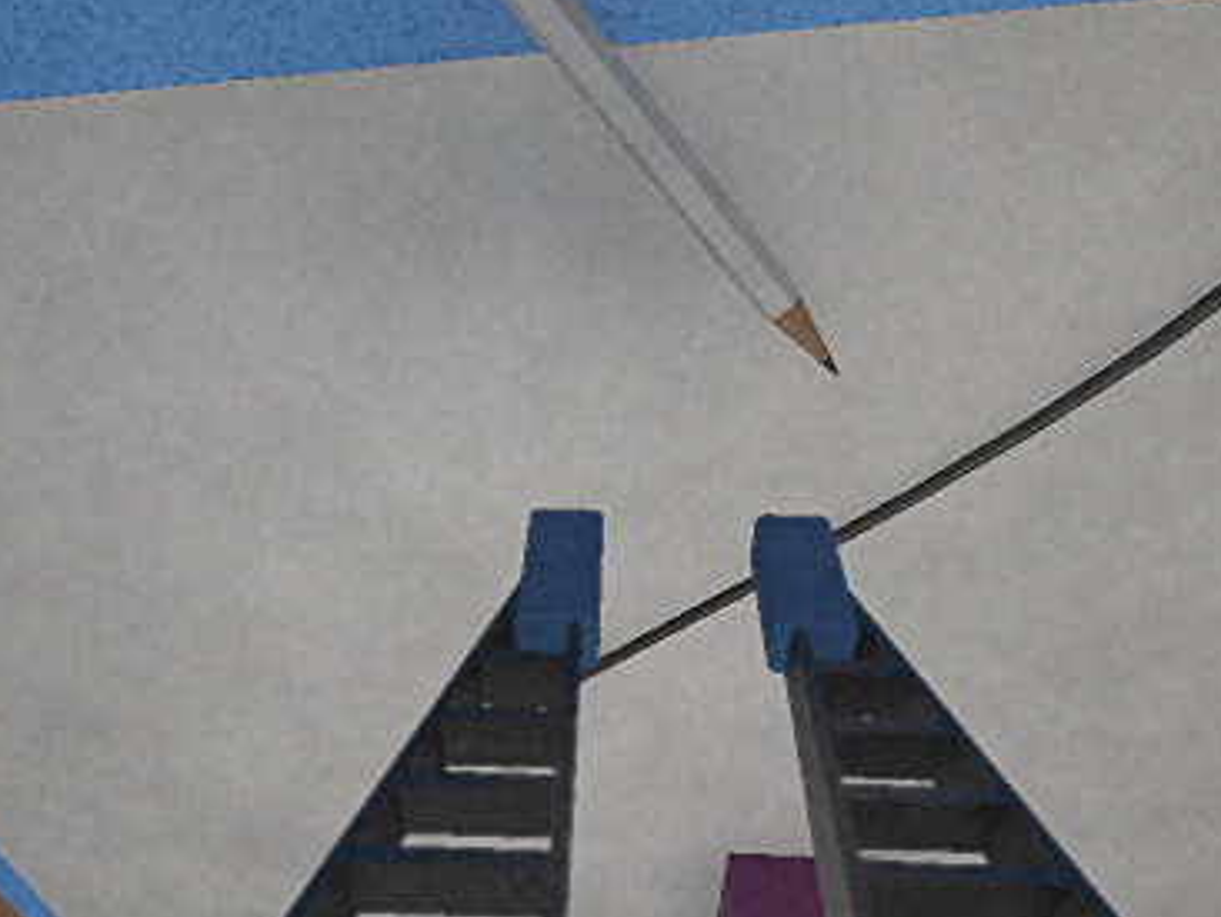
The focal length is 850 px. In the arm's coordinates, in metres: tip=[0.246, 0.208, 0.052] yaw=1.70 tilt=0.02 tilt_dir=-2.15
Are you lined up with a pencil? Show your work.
Pencil: pixel (568, 38)
Going straight down, the gripper lands at: (668, 352)
Error right in the image ≈ -0.019 m
Error up in the image ≈ 0.062 m
Image right, in the arm's axes = (cos(yaw), sin(yaw)) = (cos(1.70), sin(1.70)) = (-0.129, 0.992)
Image up, in the arm's axes = (-sin(yaw), cos(yaw)) = (-0.992, -0.129)
Move = error right * image right + error up * image up = -0.019 * (-0.129, 0.992) + 0.062 * (-0.992, -0.129) = (-0.059, -0.027) m
Goal = tip + move = (0.246, 0.208) + (-0.059, -0.027) = (0.187, 0.181) m
Length of the move = sqrt((-0.059)^2 + (-0.027)^2) = 0.065 m
Lined up (within 0.02 m)? 0.065 >= 0.02, so no
